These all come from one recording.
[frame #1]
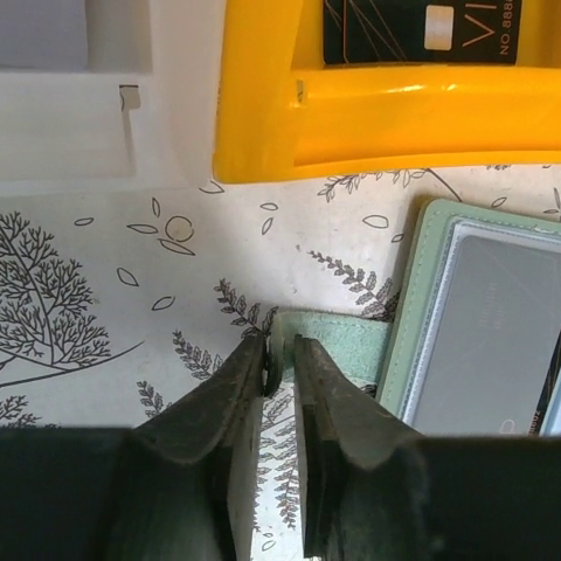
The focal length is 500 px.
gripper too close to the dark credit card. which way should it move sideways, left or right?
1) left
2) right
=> 1
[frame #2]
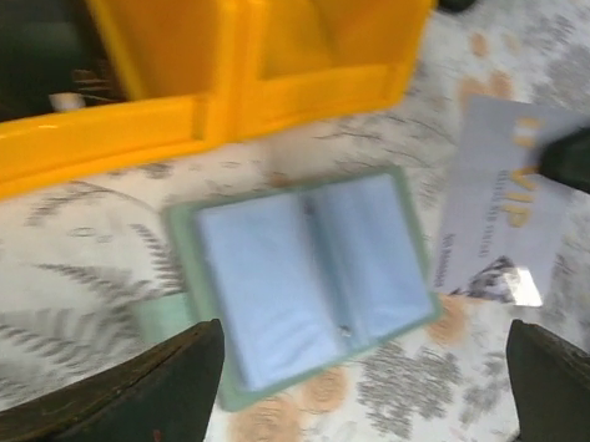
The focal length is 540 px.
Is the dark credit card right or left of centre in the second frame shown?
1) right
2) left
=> 2
